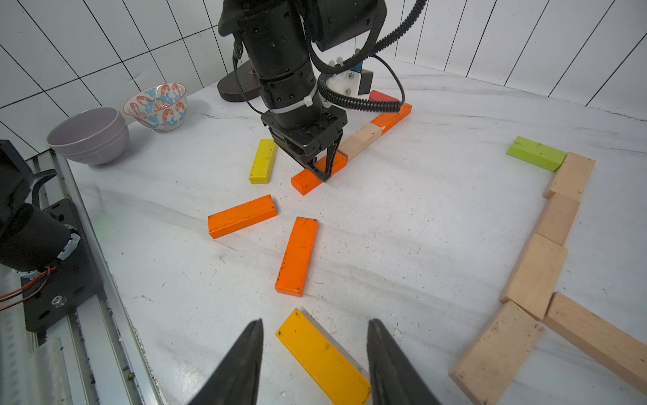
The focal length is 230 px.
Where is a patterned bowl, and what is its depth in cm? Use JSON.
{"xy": [169, 93], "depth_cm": 48.8}
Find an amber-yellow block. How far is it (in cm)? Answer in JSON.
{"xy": [335, 374], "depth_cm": 19.0}
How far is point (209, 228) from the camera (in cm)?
29.6
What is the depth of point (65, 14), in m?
0.40
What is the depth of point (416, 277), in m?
0.25
